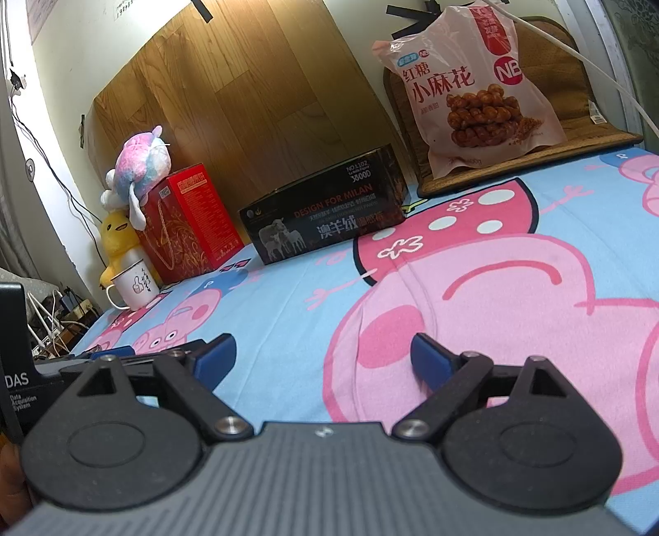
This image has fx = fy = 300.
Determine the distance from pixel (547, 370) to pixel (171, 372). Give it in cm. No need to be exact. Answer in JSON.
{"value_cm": 11}
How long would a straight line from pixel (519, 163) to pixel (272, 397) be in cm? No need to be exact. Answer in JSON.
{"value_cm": 35}
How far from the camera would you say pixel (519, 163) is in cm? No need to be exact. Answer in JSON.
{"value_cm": 29}
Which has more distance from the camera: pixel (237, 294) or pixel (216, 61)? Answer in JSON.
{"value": "pixel (216, 61)"}
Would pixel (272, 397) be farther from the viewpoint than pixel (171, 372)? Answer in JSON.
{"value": true}
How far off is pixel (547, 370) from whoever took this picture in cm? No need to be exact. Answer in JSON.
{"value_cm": 7}
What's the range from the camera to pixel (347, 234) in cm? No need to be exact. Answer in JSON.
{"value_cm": 35}
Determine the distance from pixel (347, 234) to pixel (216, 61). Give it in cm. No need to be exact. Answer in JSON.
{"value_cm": 44}
